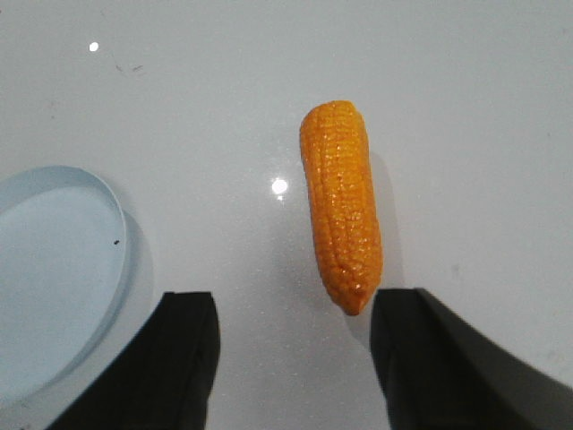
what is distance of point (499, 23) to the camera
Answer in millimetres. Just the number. 331
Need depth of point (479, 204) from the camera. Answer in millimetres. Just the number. 276
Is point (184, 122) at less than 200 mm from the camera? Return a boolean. False
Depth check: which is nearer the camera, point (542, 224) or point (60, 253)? point (542, 224)
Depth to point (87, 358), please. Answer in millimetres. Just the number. 296
